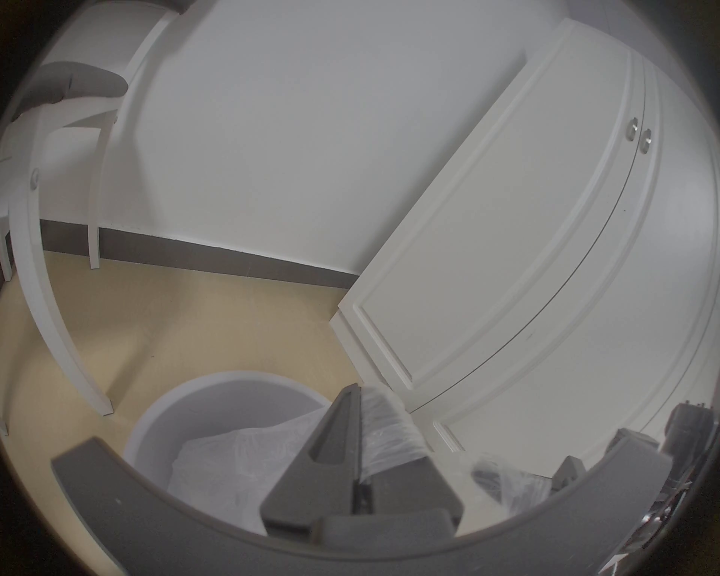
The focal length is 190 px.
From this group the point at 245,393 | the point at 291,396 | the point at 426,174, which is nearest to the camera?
the point at 245,393

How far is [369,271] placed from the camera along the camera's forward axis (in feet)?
1.896

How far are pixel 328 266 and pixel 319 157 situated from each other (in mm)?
431

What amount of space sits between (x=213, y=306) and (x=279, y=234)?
28.9 cm

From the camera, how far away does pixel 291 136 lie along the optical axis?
1.268 ft

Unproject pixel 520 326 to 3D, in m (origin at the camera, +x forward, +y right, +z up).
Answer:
(0.314, 0.318, -0.075)

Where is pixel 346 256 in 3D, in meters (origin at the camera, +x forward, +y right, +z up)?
(0.814, -0.060, 0.135)

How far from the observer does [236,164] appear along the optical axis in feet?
1.196

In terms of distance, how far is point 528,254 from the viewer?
0.312 meters

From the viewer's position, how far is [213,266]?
0.502 metres

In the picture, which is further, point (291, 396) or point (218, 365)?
point (218, 365)

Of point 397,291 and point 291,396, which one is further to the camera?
point 397,291

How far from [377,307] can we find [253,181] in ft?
1.572

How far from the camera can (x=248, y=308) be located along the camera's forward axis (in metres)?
0.518

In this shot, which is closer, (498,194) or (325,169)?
(498,194)

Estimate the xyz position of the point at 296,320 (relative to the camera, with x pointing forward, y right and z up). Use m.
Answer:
(0.609, -0.209, -0.103)

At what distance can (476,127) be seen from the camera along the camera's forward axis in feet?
1.242

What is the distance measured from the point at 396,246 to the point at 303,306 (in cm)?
38.7

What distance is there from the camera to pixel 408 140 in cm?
54.8

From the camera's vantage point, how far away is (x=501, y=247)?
0.350m

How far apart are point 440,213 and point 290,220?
17.02 inches

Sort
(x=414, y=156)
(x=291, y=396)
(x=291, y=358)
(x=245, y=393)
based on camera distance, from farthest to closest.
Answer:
(x=414, y=156) > (x=291, y=358) > (x=291, y=396) > (x=245, y=393)

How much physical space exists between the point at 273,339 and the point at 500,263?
58.6 cm
